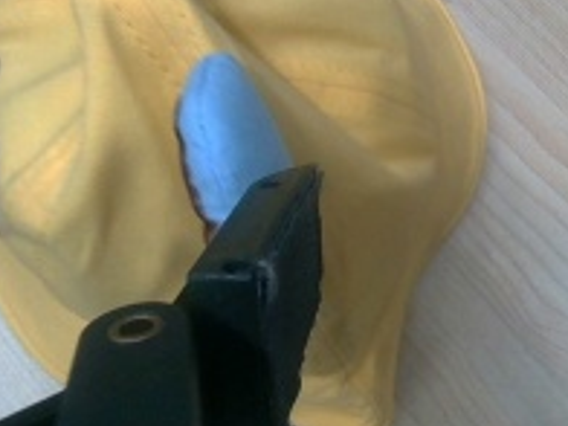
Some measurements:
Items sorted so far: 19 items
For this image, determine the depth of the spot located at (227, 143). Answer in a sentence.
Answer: It's about 9.8cm away.
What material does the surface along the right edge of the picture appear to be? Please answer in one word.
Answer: Wood
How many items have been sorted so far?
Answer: 19 items
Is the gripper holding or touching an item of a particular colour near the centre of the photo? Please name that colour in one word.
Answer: Blue
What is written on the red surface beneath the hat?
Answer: The surface is pale wood-grain, not red.
